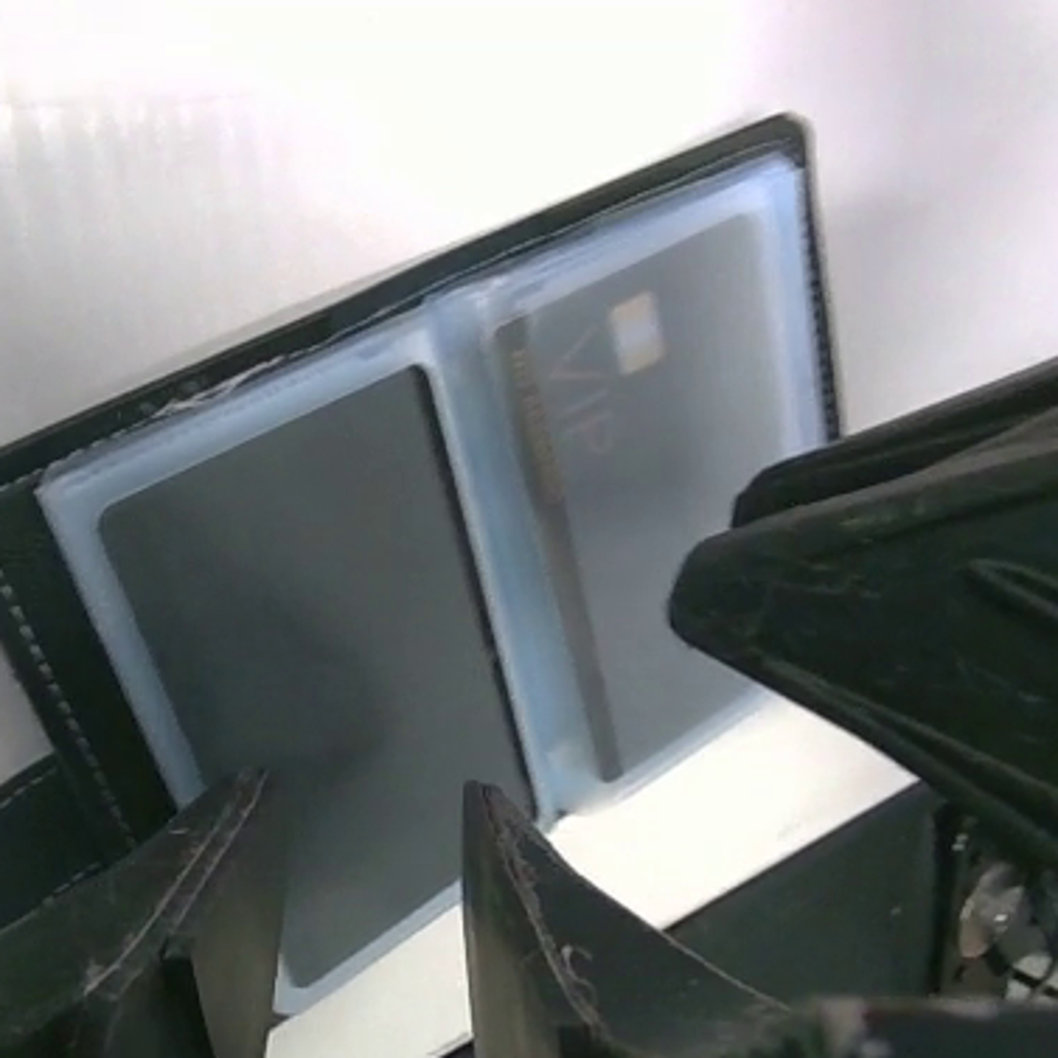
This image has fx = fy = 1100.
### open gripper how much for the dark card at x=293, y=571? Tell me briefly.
5.0 cm

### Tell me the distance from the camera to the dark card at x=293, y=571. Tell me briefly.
Close to 15.5 cm.

